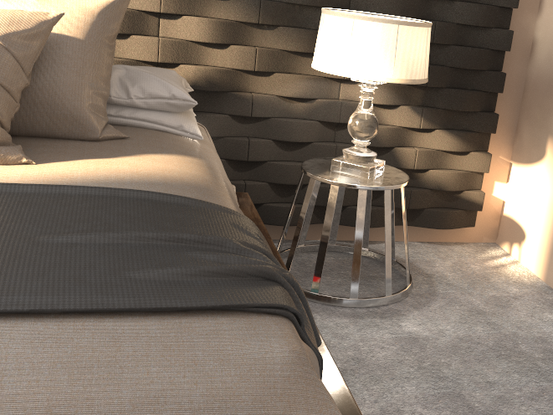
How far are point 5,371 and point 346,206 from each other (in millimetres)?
2412

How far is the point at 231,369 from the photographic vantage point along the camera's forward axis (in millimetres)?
1280

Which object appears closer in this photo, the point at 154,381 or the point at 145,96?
the point at 154,381

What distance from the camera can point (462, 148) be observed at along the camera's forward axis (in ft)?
11.4

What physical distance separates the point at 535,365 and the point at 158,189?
145 cm

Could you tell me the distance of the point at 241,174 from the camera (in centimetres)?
335

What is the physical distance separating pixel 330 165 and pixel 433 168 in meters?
0.69

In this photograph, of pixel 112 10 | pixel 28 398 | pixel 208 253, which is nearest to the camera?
pixel 28 398

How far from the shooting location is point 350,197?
11.4ft

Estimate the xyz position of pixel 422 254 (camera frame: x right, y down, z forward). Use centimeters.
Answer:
(71, 23, 351)

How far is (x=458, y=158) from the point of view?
3.52 meters

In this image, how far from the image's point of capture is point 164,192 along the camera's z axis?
2023mm

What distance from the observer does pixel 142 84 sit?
2.70 m

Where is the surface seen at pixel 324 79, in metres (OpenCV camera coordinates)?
(0.21, -0.57, 3.27)

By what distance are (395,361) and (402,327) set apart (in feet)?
0.91

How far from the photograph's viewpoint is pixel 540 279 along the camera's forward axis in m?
3.32

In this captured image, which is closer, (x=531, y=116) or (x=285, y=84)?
(x=285, y=84)

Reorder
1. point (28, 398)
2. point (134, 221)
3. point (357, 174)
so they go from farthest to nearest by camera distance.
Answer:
point (357, 174) > point (134, 221) > point (28, 398)

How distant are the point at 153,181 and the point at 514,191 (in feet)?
7.03

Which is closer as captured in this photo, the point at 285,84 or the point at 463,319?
the point at 463,319

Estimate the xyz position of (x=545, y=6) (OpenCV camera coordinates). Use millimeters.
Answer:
(1273, -958, 3360)

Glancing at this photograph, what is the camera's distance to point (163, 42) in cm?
307

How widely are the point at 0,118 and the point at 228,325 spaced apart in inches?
41.8
